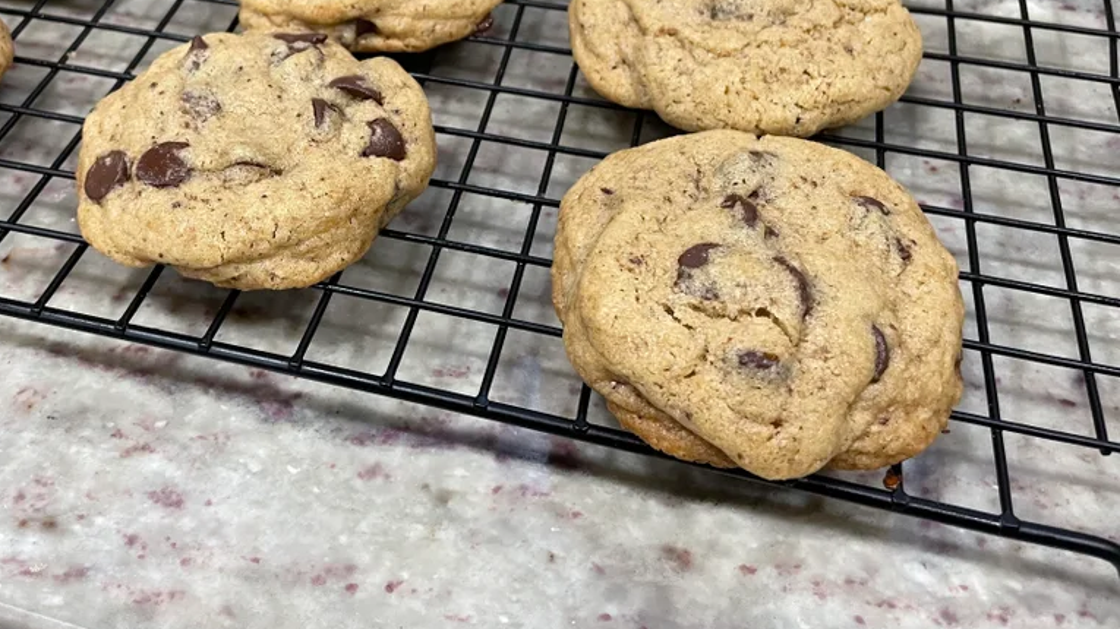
From the viewpoint of this photo, the chocolate chip cookie located at 759,304 is 12.5 in away.
Looking through the camera, the point at 586,212 is about 13.5 in away.
From where the picture was taken, the point at 1092,499 is about 12.6 in away.
From the viewpoint of this photo, the point at 44,60 is 16.6 in away.
The straight-line distance between the point at 44,60 and the chocolate chip cookie located at 759,304 is 7.8 in.
The camera sees the point at 289,87 at a depth of 14.4 in.
